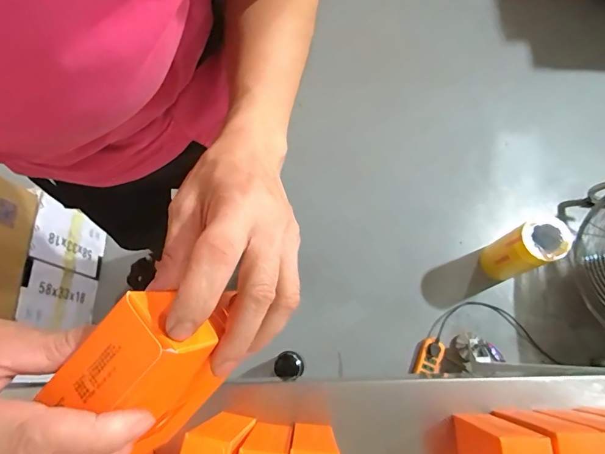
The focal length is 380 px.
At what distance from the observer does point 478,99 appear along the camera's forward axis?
138.7cm

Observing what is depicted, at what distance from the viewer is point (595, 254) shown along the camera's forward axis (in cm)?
102.1

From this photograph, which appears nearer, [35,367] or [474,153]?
[35,367]

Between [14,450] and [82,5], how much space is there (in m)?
0.177

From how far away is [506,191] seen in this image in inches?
50.91

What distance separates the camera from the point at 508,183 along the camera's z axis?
1300mm

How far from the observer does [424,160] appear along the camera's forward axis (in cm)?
146.8

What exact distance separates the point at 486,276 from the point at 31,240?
4.208 ft

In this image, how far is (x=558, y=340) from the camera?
1087mm

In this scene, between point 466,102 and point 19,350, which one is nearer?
point 19,350

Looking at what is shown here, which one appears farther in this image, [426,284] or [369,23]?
[369,23]

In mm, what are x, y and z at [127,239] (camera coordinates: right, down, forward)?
(-340, 24, 742)

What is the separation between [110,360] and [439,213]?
1.338m

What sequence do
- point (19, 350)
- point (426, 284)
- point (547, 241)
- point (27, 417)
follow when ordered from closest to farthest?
point (27, 417), point (19, 350), point (547, 241), point (426, 284)

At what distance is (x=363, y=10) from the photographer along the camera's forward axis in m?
1.584

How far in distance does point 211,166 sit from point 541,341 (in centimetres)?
123.8

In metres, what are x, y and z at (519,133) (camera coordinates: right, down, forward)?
(0.758, -0.326, 1.335)

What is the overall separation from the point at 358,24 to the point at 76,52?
5.430ft

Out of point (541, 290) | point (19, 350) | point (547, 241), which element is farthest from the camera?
point (541, 290)

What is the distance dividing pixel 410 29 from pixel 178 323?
1.665 meters

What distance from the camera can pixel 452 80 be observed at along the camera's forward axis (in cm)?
142.6

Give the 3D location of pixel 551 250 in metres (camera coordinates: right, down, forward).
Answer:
(0.618, 0.058, 0.952)

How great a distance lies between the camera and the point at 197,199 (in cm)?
21.5
